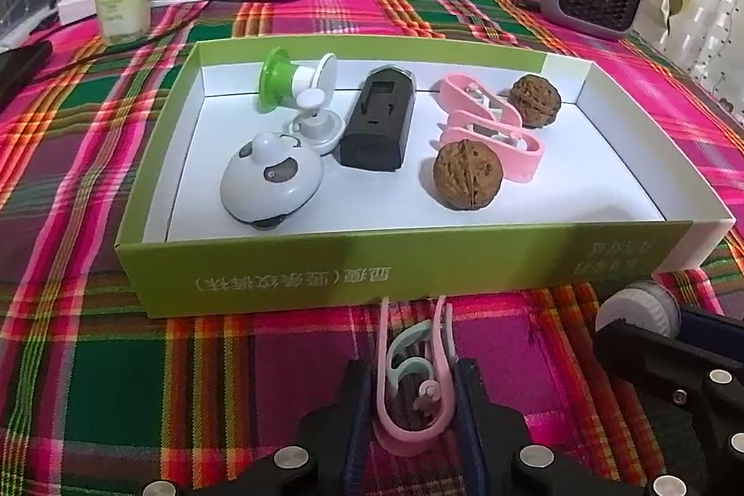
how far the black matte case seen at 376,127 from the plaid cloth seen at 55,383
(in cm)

Approximately 15.9 centimetres

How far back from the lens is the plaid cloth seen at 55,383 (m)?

Approximately 0.105 metres

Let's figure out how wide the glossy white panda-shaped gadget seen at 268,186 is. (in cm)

Approximately 4.0 centimetres

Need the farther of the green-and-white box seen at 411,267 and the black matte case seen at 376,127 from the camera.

The black matte case

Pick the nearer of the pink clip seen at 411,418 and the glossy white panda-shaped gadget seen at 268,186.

The pink clip

